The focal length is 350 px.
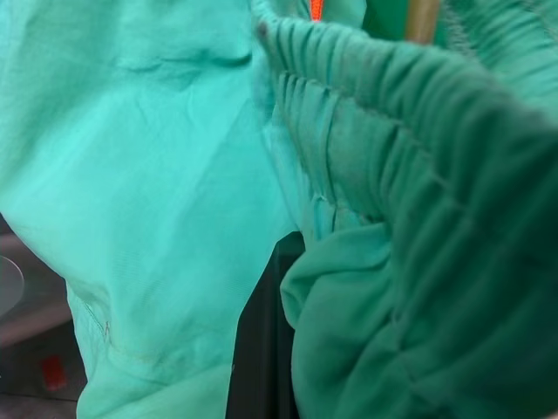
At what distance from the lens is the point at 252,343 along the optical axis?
0.062m

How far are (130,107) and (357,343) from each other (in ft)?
0.317

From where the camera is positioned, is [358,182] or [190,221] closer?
[358,182]

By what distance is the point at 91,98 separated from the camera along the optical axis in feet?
0.365

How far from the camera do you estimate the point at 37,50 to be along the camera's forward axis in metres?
0.104

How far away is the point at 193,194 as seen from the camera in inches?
3.97

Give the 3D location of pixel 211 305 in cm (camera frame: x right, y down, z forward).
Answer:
(-1.8, 2.6, 9.4)

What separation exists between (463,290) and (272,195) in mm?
54

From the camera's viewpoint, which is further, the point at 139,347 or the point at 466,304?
the point at 139,347

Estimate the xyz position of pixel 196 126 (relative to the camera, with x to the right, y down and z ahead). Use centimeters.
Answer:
(-2.5, -2.6, 10.7)

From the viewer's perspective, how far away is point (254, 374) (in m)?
0.058

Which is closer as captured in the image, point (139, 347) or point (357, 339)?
point (357, 339)

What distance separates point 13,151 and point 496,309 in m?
0.136

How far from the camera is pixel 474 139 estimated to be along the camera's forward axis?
0.065 meters

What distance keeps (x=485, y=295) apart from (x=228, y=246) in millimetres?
63

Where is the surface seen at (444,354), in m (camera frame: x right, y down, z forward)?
(0.030, 0.026, 0.062)

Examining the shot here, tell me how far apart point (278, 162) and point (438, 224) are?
0.043m

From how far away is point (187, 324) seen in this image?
0.092 metres

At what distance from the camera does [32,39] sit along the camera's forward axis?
0.340ft

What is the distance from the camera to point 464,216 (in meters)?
0.067

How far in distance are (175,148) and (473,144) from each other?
8.0 cm
